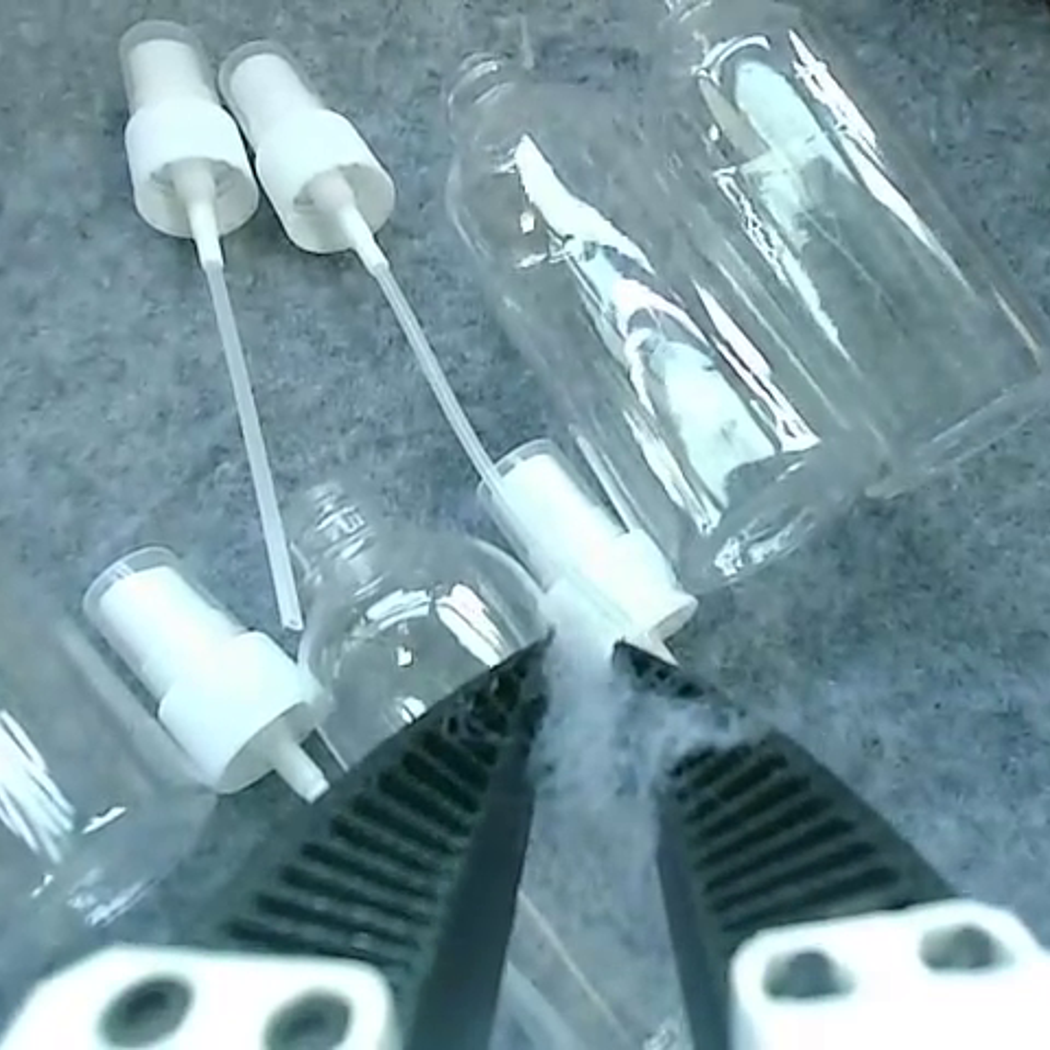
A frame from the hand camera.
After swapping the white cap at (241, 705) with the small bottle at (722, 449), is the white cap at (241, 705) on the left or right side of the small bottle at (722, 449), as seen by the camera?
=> Right.
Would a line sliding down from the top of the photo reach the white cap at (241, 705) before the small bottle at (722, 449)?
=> No.
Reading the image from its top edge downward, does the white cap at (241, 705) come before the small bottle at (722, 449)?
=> No.
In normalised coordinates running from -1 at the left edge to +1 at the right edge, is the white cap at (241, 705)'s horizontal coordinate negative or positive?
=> Negative.
